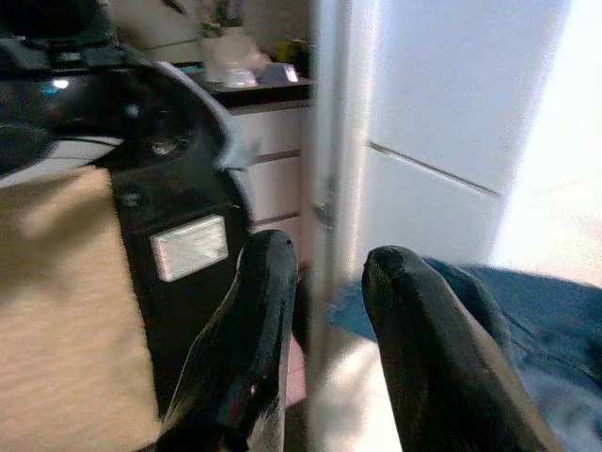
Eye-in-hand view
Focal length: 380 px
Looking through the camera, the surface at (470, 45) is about 20.7 centimeters away.
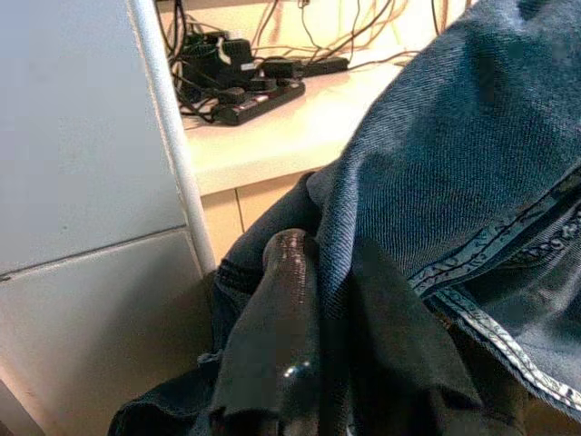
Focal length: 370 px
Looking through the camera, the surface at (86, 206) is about 19.4 centimeters away.
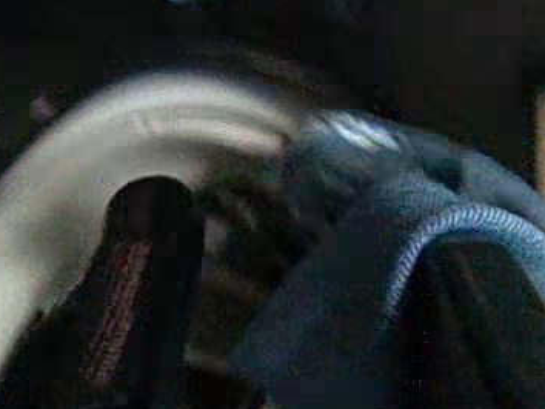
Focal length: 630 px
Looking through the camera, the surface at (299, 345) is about 9.7 centimeters away.
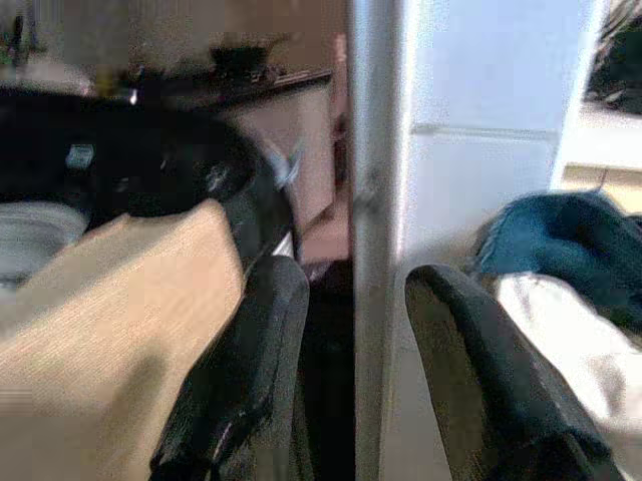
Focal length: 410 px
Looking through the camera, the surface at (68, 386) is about 16.8 centimeters away.
